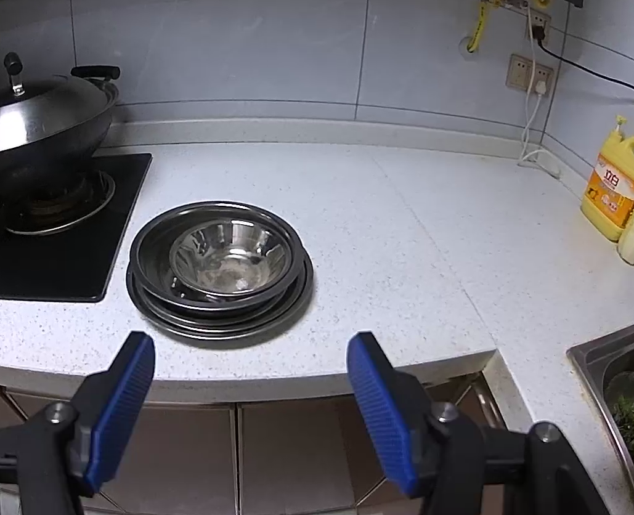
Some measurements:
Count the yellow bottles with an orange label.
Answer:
There is one yellow bottle with an orange label.
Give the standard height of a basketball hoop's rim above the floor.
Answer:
10 feet (about 3.05 m)
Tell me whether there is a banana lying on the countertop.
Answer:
No, there isn't.
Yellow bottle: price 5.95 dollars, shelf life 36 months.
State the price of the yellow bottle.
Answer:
The yellow bottle costs 5.95 dollars.
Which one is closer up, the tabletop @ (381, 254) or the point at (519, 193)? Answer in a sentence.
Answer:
In this photo, of the tabletop @ (381, 254) and the point at (519, 193), the one closer to the camera is the tabletop @ (381, 254).
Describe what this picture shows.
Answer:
A two-fingered gripper with blue pads reaches toward a kitchen counter holding a stack of metal bowls, with a lidded wok on a black stove to the left and a sink and a yellow bottle to the right.
